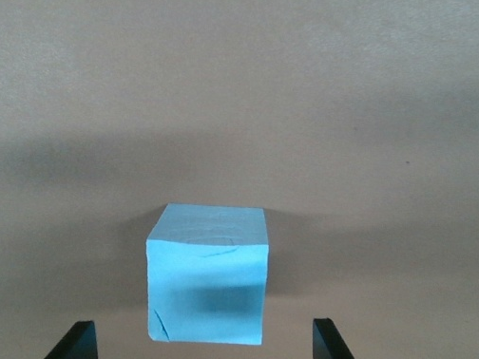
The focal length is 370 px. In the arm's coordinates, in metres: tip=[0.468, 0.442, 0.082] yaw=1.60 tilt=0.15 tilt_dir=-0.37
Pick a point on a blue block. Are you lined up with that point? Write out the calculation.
Blue block: pixel (206, 251)
Spot straight below the gripper: (209, 301)
Gap right in the picture ≈ -0.001 m
Gap up in the picture ≈ 0.027 m
Picture right, in the arm's axes = (cos(yaw), sin(yaw)) = (cos(1.60), sin(1.60)) = (-0.029, 1.000)
Picture up, in the arm's axes = (-sin(yaw), cos(yaw)) = (-1.000, -0.029)
Move = gap right * picture right + gap up * picture up = -0.001 * (-0.029, 1.000) + 0.027 * (-1.000, -0.029) = (-0.027, -0.002) m
Goal = tip + move = (0.468, 0.442) + (-0.027, -0.002) = (0.441, 0.440) m
Length of the move = sqrt((-0.027)^2 + (-0.002)^2) = 0.027 m
Lined up (within 0.02 m)? 0.027 >= 0.02, so no
